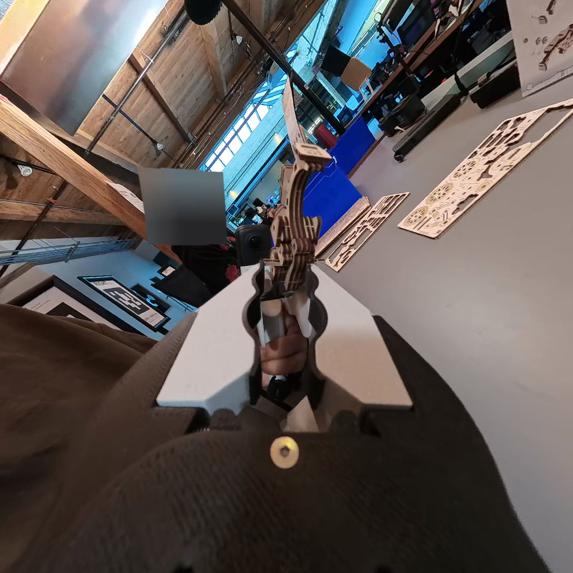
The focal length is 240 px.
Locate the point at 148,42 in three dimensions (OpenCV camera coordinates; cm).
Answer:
(-181.0, -320.3, 315.2)

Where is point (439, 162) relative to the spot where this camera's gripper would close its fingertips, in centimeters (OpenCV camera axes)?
(23.0, -17.2, 21.0)

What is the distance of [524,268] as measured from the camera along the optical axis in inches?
6.28

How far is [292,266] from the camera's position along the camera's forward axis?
0.15 meters

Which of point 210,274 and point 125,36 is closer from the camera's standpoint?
point 210,274

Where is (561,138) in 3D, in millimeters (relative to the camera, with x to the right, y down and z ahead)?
(236, -127, 206)

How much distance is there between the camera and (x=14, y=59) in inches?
67.00

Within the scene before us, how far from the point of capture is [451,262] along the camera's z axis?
0.21m

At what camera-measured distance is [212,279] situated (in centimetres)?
122.2

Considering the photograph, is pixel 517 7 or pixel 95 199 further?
pixel 95 199

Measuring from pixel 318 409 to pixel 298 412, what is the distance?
36 millimetres

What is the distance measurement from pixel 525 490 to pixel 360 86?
125.55 inches

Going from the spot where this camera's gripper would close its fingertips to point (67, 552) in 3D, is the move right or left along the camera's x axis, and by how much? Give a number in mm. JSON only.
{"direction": "left", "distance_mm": 35}

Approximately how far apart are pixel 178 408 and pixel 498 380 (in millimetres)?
161

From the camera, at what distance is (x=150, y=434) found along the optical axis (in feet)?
0.18

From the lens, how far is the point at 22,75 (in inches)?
68.18

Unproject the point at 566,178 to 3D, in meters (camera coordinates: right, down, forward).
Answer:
(0.207, -0.080, 0.178)

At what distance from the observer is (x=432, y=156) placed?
15.82 inches

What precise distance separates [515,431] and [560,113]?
0.30 metres

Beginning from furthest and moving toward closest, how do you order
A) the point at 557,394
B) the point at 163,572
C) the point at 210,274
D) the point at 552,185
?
the point at 210,274 > the point at 552,185 > the point at 557,394 > the point at 163,572

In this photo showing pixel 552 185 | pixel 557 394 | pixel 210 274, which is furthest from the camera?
pixel 210 274

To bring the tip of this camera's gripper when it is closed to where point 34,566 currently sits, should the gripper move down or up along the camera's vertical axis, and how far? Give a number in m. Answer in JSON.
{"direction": "down", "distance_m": 0.060}

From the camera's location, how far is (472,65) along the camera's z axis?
1.805 feet

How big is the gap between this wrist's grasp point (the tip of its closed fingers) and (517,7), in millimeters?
399

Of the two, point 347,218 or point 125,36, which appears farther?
point 125,36

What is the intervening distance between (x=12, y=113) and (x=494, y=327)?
2726mm
